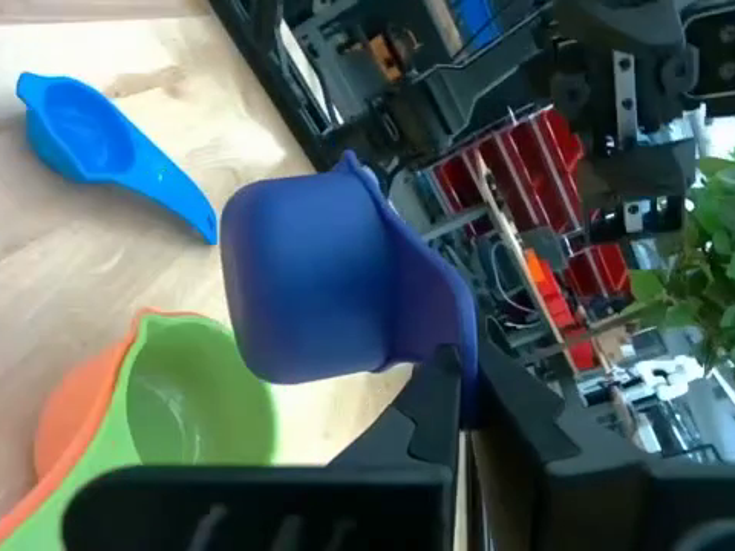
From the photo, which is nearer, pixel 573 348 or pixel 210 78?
pixel 210 78

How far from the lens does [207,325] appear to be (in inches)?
8.31

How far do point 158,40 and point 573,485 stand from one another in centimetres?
40.8

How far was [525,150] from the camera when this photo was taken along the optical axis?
365.0 centimetres

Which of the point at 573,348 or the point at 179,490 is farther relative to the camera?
the point at 573,348

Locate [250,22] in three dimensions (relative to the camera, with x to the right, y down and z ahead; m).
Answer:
(-0.108, -0.237, 0.474)

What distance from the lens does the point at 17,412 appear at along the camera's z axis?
190mm

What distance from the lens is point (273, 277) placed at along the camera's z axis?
127 millimetres

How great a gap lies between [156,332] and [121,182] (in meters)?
0.098

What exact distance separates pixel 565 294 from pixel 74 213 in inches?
135.08

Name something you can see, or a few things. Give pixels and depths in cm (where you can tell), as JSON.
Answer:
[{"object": "orange cup", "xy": [66, 429]}, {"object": "green cup", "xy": [189, 401], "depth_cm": 22.6}]

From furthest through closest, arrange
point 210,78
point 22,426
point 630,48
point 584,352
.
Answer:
point 584,352 → point 210,78 → point 630,48 → point 22,426

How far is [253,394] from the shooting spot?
0.227m

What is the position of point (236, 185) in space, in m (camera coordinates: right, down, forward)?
(-0.097, -0.067, 0.379)

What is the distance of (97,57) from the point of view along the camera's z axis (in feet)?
1.000

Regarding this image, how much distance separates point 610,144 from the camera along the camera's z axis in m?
0.250

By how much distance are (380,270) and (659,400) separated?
3592 millimetres

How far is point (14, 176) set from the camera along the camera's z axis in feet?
0.746
